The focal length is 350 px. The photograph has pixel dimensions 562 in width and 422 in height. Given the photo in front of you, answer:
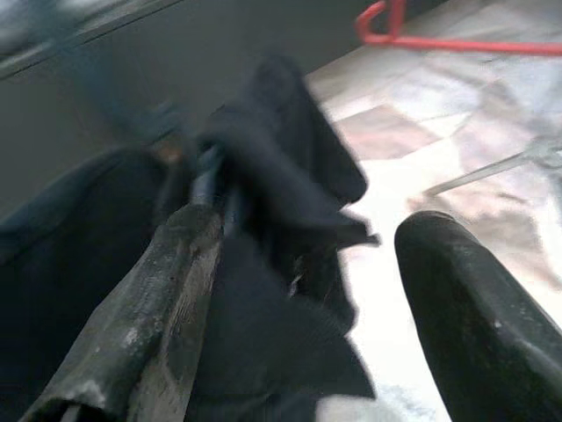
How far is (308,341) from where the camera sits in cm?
10.2

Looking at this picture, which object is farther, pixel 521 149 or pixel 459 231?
pixel 521 149

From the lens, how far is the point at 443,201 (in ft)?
2.949

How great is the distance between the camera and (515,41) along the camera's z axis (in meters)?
1.232

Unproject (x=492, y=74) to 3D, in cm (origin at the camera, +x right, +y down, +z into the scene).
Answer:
(68.1, -45.3, 115.3)

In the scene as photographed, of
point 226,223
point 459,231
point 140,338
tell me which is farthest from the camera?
point 226,223

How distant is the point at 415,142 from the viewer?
1.028 metres

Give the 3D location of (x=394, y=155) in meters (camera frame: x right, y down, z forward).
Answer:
(0.319, -0.165, 1.014)

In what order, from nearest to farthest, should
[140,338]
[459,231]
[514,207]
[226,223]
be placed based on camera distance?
[140,338], [459,231], [226,223], [514,207]

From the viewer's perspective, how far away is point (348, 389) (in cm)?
10.9

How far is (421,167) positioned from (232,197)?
0.947m

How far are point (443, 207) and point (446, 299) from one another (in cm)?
89.5

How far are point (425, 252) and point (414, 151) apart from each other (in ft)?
3.295

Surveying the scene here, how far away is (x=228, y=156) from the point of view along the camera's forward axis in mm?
118

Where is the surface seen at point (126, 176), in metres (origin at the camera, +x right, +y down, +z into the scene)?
(-0.062, -0.014, 0.139)

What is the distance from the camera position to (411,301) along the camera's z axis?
0.090m

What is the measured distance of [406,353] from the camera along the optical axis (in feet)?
2.326

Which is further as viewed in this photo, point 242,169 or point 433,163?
point 433,163

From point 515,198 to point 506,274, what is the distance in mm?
969

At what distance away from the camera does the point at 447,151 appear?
992mm

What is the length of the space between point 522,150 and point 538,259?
33.7 centimetres
